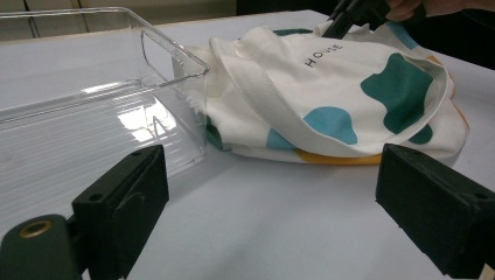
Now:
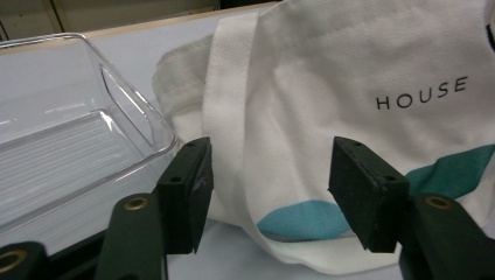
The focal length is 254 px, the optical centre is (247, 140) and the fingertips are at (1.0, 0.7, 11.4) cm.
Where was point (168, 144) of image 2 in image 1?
[201, 71]
